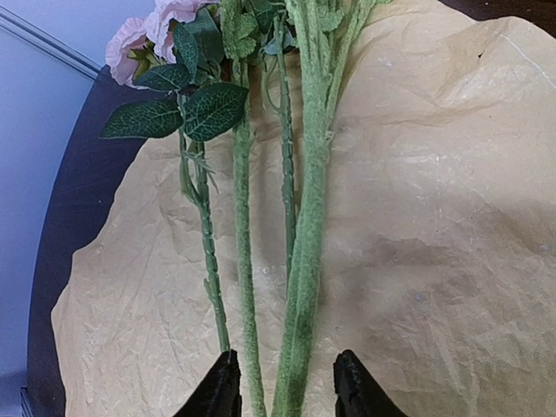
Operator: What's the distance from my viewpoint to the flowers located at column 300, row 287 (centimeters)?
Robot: 11.9 centimeters
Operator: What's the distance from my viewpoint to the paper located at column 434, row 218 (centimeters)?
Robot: 10.9 centimeters
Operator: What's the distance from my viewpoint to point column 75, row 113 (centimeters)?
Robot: 51.0 centimeters
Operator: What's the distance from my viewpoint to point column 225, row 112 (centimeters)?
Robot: 15.5 centimeters
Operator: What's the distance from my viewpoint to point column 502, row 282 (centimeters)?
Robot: 8.7 centimeters
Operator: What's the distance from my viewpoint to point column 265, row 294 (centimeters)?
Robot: 13.9 centimeters
